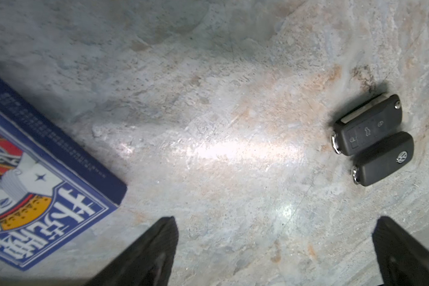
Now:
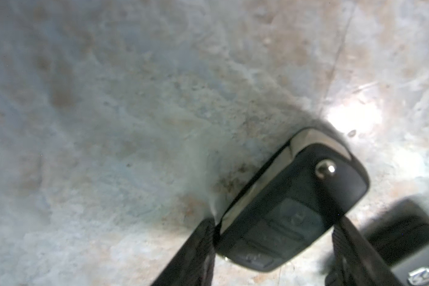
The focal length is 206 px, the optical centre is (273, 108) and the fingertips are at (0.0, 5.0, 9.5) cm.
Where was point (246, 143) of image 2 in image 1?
[374, 55]
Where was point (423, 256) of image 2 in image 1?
[405, 144]
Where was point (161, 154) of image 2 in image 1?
[347, 38]
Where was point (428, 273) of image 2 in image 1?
[405, 155]
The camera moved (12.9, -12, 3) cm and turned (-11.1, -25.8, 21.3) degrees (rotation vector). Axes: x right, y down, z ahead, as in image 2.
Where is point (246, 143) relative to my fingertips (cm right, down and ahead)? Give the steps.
In image 1: (374, 55)
Lens distortion: small
Corrected for the turn = (374, 55) rotated by (11.1, 25.8, -21.3) degrees = (499, -103)
Disparity in x = 499 - 246 = 253 px
Pixels from centre = 499 - 273 = 226 px
Depth = (focal length * move right - pixels from centre * move ahead) / disparity = (206 * 12.9 - 226 * 3) / 253 = (2657.4 - 678) / 253 = 1979.4 / 253 = 7.8 cm
Right of the camera = (x - centre x) * depth / focal length = (246 - 273) * 7.8 / 206 = -1.0 cm
Down from the camera = (y - centre y) * depth / focal length = (143 - 108) * 7.8 / 206 = 1.3 cm
From the fingertips = (right, down, depth) - fingertips = (-1.0, 1.3, 7.8) - (0.0, 5.0, 9.5) = (-1.0, -3.7, -1.7) cm
Between the fingers? no
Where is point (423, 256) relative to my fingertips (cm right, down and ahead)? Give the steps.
In image 1: (405, 144)
Lens distortion: small
Corrected for the turn = (405, 144) rotated by (11.1, 25.8, -21.3) degrees = (609, 7)
Disparity in y = 7 - 256 = -249 px
Pixels from centre = 7 - 108 = -101 px
Depth = (focal length * move down - pixels from centre * move ahead) / disparity = (206 * (-12) - (-101) * 3) / (-249) = (-2472 - (-303)) / (-249) = -2169 / (-249) = 8.7 cm
Right of the camera ≈ 6.4 cm
Down from the camera ≈ 5.9 cm
From the fingertips = (right, down, depth) - fingertips = (6.4, 5.9, 8.7) - (0.0, 5.0, 9.5) = (6.4, 0.9, -0.8) cm
Between the fingers? no
